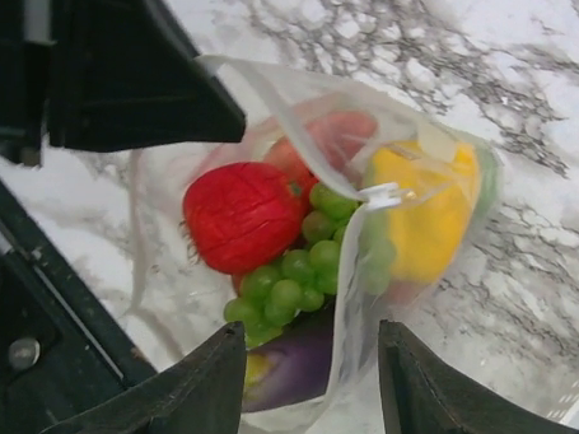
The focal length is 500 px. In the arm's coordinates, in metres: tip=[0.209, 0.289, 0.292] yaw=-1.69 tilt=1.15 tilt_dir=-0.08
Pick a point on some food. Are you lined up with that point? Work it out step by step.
Food: pixel (243, 210)
Going straight down, the gripper lands at: (344, 363)
Offset right in the picture ~ -0.053 m
Offset up in the picture ~ 0.084 m
Picture right, in the arm's axes = (cos(yaw), sin(yaw)) = (cos(-1.69), sin(-1.69)) = (-0.119, -0.993)
Picture up, in the arm's axes = (-sin(yaw), cos(yaw)) = (0.993, -0.119)
Move = offset right * picture right + offset up * picture up = -0.053 * (-0.119, -0.993) + 0.084 * (0.993, -0.119) = (0.090, 0.043) m
New position = tip + move = (0.209, 0.289) + (0.090, 0.043) = (0.299, 0.332) m
Length of the move = sqrt(0.090**2 + 0.043**2) = 0.100 m
Lined up (within 0.02 m)? 0.100 >= 0.02, so no
